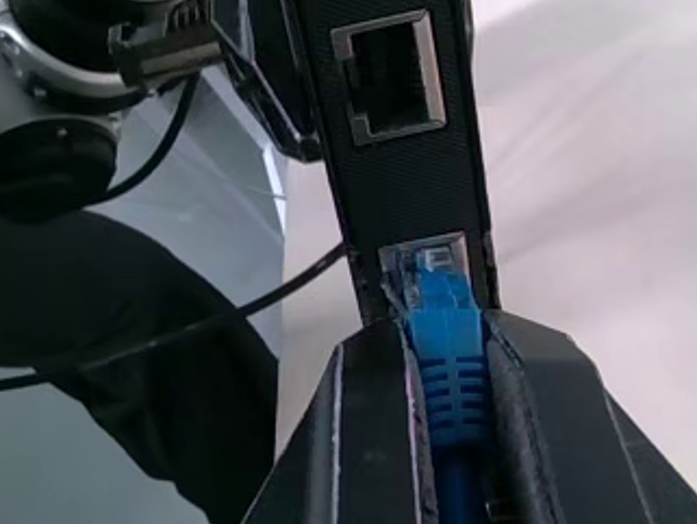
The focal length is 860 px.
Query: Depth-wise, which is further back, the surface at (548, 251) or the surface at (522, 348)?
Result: the surface at (548, 251)
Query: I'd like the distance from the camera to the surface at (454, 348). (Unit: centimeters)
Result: 9 cm
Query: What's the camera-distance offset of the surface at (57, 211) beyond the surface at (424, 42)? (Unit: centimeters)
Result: 23 cm
